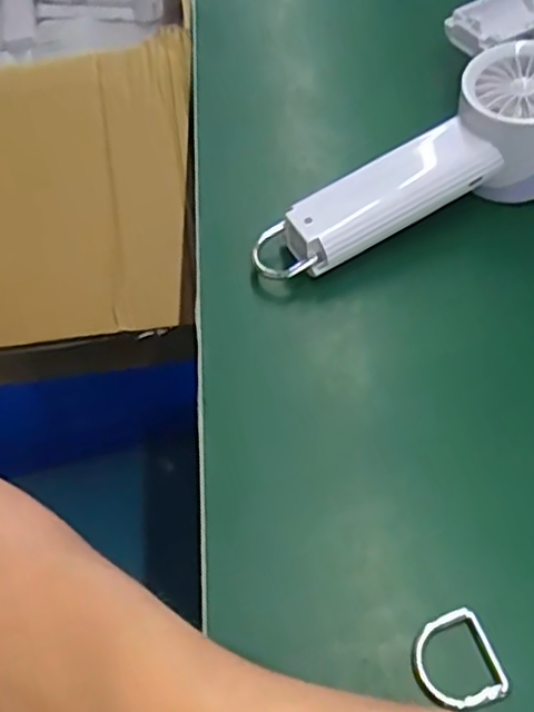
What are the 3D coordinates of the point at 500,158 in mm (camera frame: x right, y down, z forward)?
(124, -105, 377)

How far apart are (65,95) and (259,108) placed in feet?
0.633

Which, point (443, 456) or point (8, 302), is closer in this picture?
point (443, 456)

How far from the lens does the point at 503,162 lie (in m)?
0.381

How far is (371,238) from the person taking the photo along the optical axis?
1.234ft

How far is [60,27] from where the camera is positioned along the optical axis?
2.746 ft

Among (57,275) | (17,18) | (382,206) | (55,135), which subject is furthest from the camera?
(17,18)

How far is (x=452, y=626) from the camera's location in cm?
27.7

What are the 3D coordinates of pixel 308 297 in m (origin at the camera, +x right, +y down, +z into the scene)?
(0.022, -0.031, 0.378)

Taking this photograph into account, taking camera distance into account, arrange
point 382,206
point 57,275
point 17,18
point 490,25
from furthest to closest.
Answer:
1. point 17,18
2. point 57,275
3. point 490,25
4. point 382,206

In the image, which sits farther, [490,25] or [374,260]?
[490,25]

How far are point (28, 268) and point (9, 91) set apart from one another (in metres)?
0.176

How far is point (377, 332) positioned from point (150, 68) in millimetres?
294

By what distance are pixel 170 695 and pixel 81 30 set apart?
81.6 cm

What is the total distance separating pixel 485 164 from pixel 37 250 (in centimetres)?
42.6

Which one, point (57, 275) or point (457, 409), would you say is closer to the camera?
point (457, 409)

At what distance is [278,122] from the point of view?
2.254 ft

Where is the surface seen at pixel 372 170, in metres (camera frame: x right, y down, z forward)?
(0.056, -0.099, 0.380)

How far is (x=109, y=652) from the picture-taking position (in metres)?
0.218

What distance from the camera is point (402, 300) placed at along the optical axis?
0.377m

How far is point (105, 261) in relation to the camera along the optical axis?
2.127 ft

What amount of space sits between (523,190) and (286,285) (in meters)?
0.146

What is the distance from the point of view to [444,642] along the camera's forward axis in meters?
0.275
